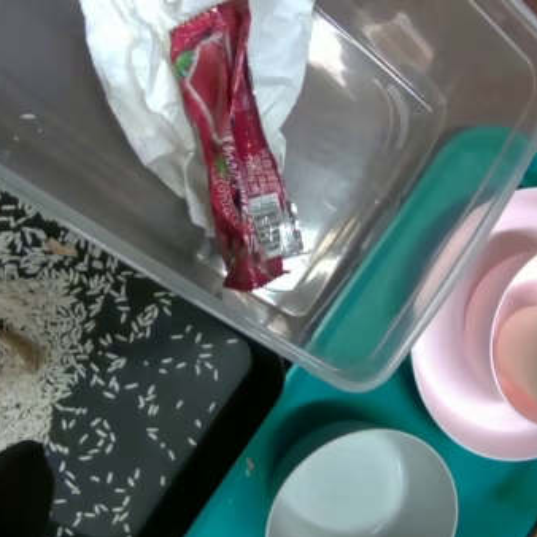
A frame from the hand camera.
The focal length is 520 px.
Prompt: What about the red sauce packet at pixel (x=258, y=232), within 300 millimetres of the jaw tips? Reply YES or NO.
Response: YES

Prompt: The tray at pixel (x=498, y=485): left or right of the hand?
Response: The tray at pixel (x=498, y=485)? right.

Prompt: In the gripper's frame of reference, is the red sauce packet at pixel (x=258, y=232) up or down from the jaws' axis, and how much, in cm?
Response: Move 2.1 centimetres down.

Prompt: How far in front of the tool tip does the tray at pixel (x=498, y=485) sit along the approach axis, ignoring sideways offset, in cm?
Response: The tray at pixel (x=498, y=485): 20.6 centimetres.

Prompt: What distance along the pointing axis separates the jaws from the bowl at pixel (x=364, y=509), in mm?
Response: Roughly 174 millimetres.

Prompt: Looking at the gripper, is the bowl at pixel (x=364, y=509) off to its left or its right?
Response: It's right for the bowl at pixel (x=364, y=509).

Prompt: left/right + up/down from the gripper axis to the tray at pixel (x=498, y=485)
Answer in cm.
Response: Move 14.6 centimetres right and 22.6 centimetres down.

